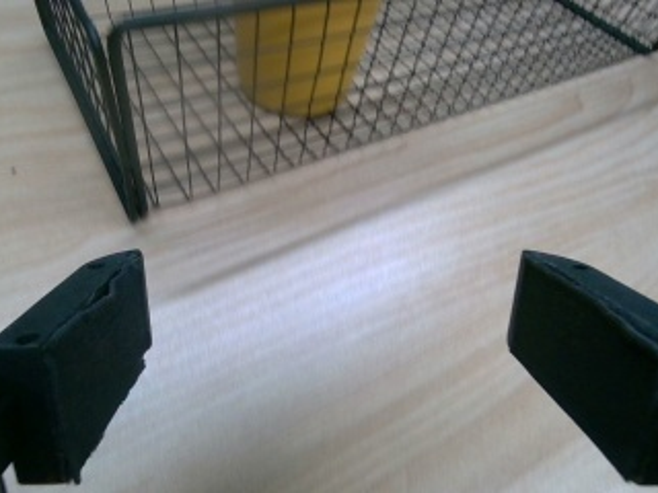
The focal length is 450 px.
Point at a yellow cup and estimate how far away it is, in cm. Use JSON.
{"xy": [303, 40], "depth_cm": 18.9}
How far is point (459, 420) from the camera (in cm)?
14.8
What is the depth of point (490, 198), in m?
0.208
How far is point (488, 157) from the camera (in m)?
0.225
